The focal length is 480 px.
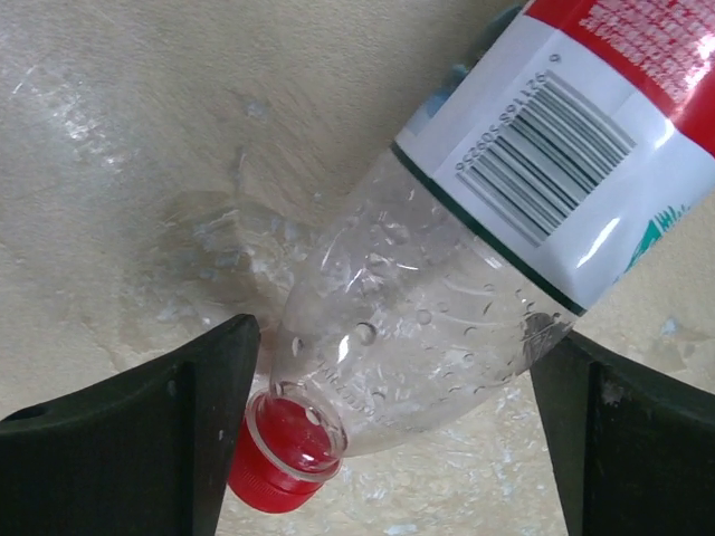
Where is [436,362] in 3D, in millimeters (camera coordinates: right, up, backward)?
(17, -21, -104)

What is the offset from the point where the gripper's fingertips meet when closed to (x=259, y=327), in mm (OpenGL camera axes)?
(-42, -1, -10)

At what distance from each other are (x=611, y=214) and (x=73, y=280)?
0.474 ft

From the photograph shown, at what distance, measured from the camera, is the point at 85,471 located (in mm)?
70

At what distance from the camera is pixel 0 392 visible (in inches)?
6.23

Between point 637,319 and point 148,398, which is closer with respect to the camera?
point 148,398

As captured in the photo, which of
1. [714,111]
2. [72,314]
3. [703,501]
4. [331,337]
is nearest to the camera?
[703,501]

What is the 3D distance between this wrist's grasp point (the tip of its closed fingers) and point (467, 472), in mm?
104

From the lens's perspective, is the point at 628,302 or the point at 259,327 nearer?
the point at 259,327

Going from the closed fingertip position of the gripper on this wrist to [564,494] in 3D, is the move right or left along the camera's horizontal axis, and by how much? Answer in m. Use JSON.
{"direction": "right", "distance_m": 0.041}

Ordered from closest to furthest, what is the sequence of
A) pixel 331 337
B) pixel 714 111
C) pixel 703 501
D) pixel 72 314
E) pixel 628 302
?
1. pixel 703 501
2. pixel 714 111
3. pixel 331 337
4. pixel 72 314
5. pixel 628 302

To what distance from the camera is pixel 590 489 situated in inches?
3.92

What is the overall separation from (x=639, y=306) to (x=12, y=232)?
214mm

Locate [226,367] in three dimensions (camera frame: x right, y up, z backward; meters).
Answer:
(-0.033, -0.025, -0.125)

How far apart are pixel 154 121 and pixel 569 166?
4.10 inches

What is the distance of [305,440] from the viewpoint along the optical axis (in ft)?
0.414

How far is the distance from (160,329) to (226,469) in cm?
5.4

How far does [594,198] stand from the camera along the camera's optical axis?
0.091m

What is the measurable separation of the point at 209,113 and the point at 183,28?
2.1 centimetres

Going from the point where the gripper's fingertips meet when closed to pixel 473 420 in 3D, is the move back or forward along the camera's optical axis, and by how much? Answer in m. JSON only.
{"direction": "forward", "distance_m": 0.048}

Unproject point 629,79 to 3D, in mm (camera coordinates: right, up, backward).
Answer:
(50, 35, -85)

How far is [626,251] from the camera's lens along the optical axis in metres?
0.095

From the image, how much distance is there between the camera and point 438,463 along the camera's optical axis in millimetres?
205

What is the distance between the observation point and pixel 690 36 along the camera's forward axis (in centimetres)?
8.2

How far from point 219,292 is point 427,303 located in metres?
0.078

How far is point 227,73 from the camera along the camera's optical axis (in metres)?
0.129

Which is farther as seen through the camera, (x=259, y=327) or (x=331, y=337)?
(x=259, y=327)
